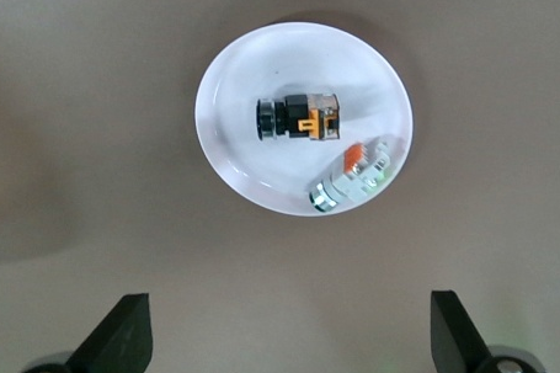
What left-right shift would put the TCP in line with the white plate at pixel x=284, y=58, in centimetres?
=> 1.7 centimeters left
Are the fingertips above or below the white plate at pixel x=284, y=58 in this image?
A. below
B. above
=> A. below
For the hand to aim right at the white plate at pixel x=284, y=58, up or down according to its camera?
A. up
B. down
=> A. up
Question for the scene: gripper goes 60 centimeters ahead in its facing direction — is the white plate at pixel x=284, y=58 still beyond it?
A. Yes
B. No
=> B. No
